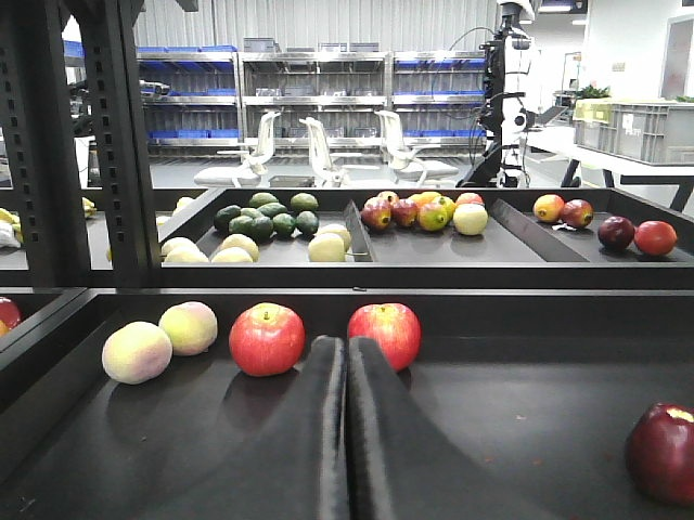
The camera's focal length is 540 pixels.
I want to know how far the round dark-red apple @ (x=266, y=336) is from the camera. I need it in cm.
67.2 cm.
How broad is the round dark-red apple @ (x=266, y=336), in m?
0.097 m.
